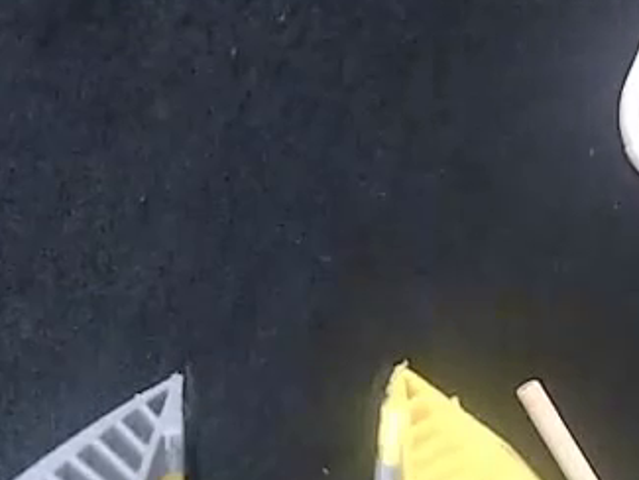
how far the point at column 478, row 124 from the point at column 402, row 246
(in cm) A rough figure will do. 3 centimeters.
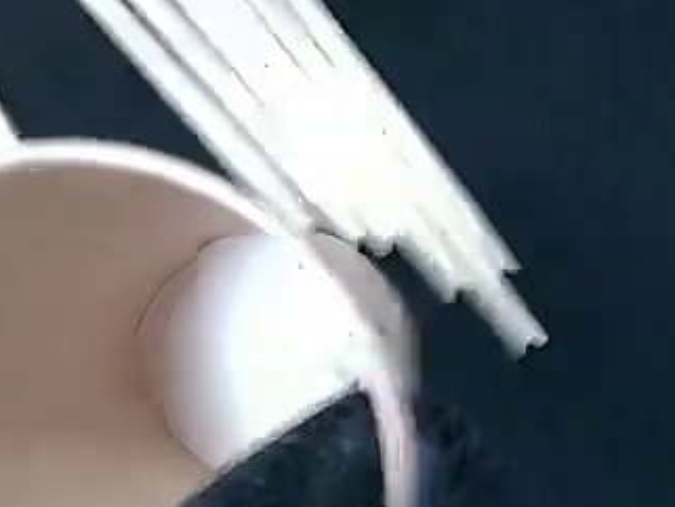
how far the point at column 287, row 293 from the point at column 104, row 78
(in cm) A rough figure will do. 6 centimeters.
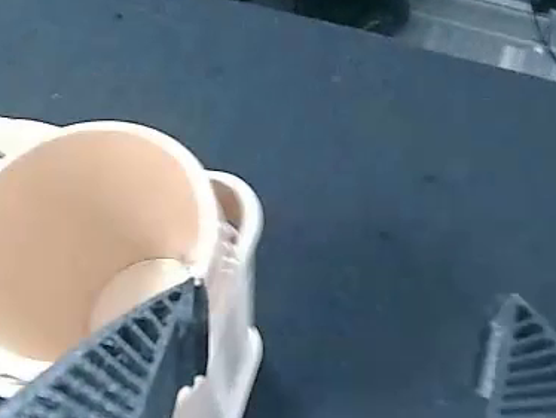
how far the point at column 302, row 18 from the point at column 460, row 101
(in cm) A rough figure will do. 11 centimeters.
